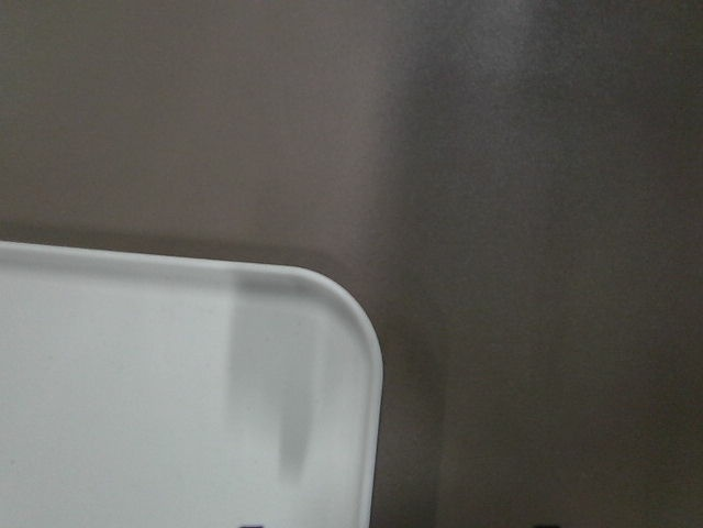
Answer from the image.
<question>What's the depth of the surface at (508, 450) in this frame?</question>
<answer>0.169 m, roughly.</answer>
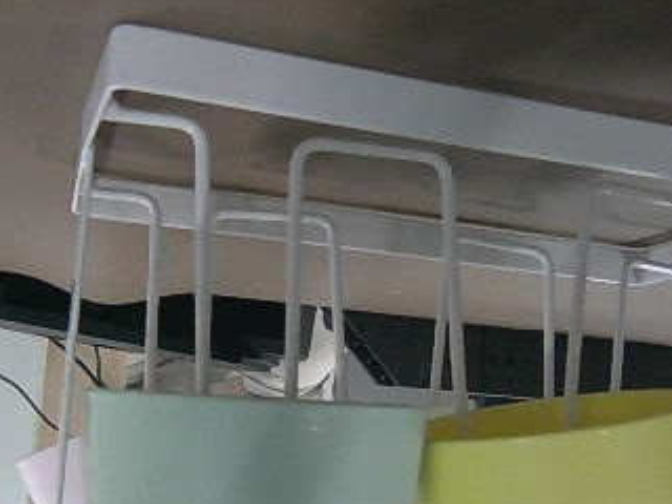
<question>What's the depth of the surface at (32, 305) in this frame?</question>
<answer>0.581 m, roughly.</answer>
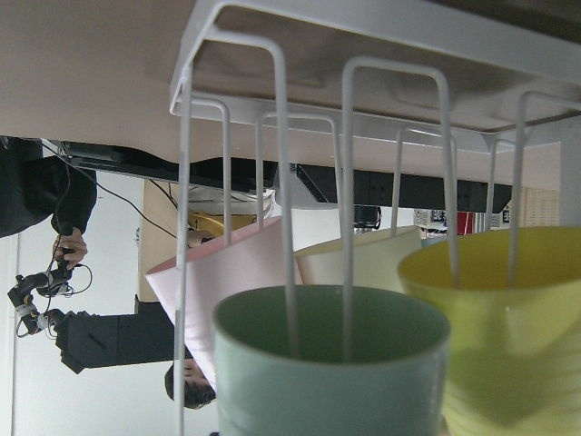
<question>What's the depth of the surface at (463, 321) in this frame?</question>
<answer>0.134 m, roughly.</answer>
